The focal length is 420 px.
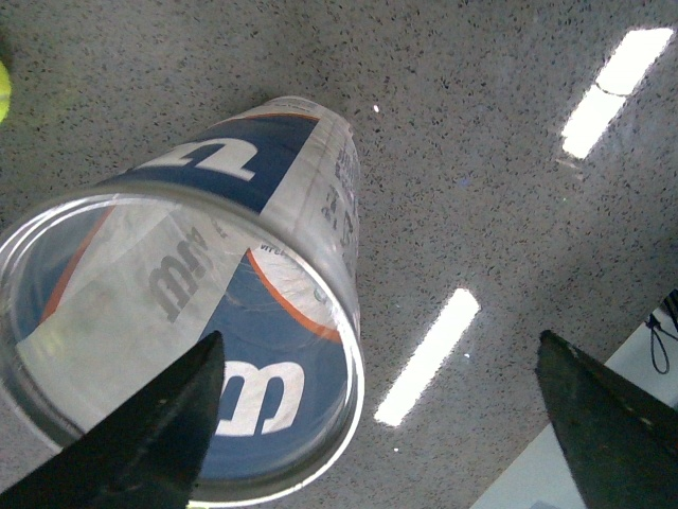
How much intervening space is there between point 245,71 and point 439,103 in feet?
0.38

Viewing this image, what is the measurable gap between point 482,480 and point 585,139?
30.2 centimetres

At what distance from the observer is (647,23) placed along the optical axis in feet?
0.75

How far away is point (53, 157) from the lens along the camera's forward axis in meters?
0.27

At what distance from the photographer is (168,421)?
7.2 cm

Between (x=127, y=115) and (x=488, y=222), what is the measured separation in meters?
0.24

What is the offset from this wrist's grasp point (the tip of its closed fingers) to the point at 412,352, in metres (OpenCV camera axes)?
(0.048, 0.049, 0.224)

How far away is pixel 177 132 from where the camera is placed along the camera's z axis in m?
0.26

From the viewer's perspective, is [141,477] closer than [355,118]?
Yes

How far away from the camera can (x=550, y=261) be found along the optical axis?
29.0cm

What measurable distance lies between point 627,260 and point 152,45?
33.3 centimetres

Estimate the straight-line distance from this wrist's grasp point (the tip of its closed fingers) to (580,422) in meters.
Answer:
0.04

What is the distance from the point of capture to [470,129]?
10.04 inches

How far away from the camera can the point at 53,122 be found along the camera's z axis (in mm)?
262

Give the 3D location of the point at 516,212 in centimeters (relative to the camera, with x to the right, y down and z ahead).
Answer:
(11.7, -3.2, 27.6)

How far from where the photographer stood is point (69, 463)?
0.06 metres

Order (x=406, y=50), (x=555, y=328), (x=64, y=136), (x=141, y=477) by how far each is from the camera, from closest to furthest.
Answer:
1. (x=141, y=477)
2. (x=406, y=50)
3. (x=64, y=136)
4. (x=555, y=328)

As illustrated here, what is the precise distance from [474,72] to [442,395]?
239mm

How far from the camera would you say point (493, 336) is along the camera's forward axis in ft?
1.04

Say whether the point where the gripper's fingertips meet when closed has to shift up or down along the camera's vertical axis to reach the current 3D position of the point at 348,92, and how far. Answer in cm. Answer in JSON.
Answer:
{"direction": "up", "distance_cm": 12.0}

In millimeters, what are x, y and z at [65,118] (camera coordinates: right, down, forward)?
(-170, -89, 261)

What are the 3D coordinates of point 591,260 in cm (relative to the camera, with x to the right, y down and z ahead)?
(17.4, 0.0, 28.9)

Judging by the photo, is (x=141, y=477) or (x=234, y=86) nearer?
(x=141, y=477)

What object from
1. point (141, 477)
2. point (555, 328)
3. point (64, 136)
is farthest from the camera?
point (555, 328)

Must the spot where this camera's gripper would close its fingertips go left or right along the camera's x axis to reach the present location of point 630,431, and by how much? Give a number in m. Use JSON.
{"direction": "right", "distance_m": 0.041}

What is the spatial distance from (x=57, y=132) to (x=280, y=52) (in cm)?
15.1

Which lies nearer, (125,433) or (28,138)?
(125,433)
